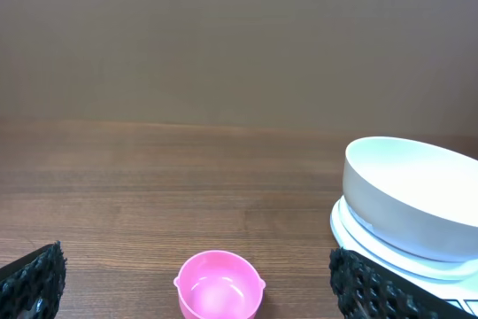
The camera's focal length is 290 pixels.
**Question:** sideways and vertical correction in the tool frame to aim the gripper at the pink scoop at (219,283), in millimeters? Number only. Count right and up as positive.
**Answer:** (14, -157)

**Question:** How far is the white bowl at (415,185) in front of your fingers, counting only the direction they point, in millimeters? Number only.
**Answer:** 243

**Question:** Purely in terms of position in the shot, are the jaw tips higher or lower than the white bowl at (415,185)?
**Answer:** Lower

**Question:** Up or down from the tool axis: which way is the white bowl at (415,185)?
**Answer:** down

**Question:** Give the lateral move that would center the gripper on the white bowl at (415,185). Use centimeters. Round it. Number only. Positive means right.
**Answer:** 27

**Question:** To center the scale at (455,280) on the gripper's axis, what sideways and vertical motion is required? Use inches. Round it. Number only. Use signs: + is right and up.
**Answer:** (9, -6)

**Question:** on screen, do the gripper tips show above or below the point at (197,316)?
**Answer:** Above

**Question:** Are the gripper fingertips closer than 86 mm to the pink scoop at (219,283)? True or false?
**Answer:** False

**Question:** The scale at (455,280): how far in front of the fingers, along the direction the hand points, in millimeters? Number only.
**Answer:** 125

